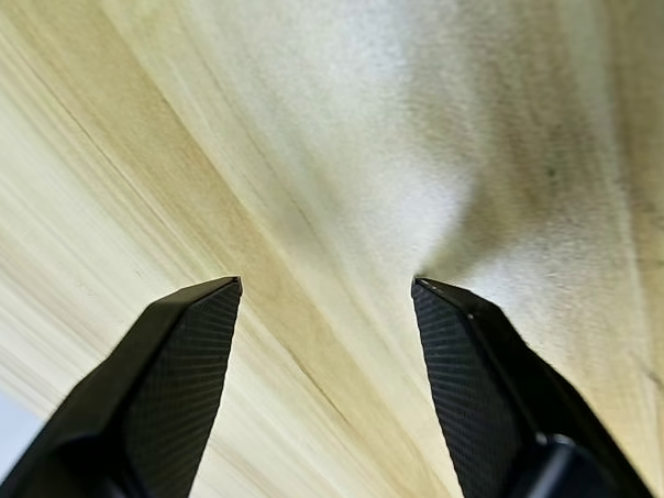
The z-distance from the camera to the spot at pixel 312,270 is 112 mm.
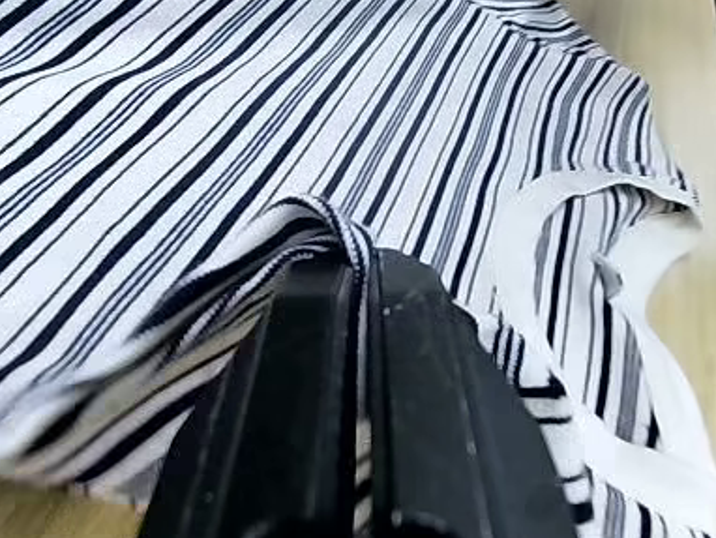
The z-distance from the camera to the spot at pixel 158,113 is 171 mm.
